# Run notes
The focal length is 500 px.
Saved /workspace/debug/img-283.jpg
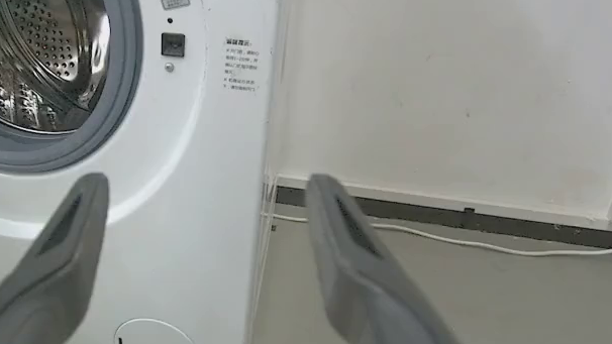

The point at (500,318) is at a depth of 90.7 centimeters.
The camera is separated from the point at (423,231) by 109.6 centimeters.
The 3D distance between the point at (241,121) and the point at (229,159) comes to 4.2 centimeters.
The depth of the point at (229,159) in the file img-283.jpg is 47.7 centimeters.
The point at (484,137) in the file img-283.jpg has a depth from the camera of 103.1 centimeters.
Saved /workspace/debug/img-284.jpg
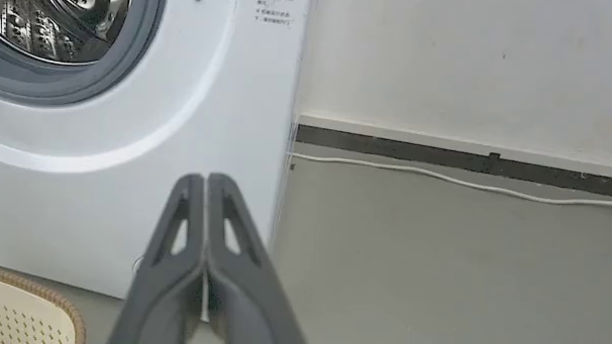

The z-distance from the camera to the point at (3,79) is 50.0 centimeters.
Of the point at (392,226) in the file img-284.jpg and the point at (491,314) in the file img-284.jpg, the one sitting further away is the point at (392,226) in the file img-284.jpg.
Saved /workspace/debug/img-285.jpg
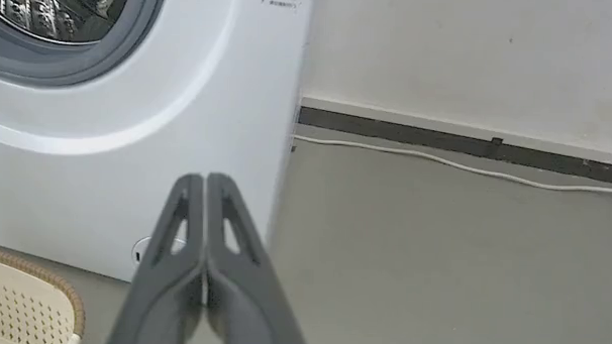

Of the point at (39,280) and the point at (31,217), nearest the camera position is the point at (39,280).
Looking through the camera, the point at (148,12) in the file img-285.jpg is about 43.7 centimeters away.
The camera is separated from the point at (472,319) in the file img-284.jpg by 79.7 centimeters.
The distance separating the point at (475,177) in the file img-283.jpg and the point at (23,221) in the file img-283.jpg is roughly 84.3 centimeters.
